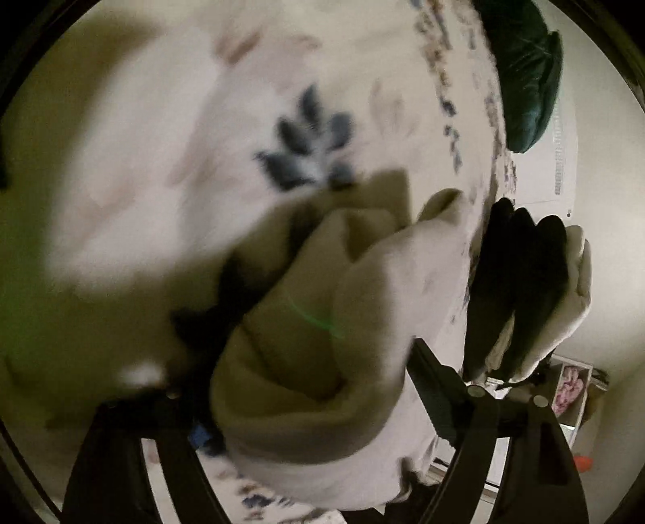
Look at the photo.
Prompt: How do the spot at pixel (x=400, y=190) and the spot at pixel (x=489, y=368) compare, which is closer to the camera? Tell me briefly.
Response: Looks like the spot at pixel (x=400, y=190).

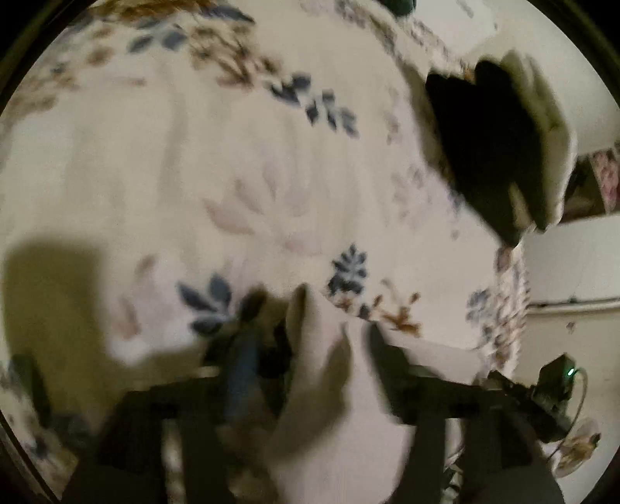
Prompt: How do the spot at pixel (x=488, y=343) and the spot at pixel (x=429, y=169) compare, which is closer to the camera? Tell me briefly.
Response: Looks like the spot at pixel (x=429, y=169).

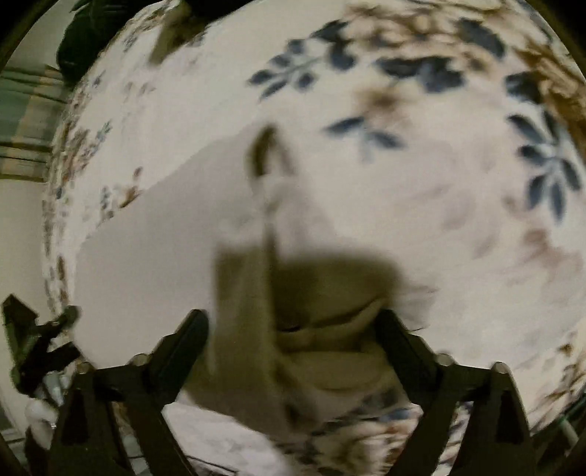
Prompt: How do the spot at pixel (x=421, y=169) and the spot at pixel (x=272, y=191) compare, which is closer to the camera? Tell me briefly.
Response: Looks like the spot at pixel (x=421, y=169).

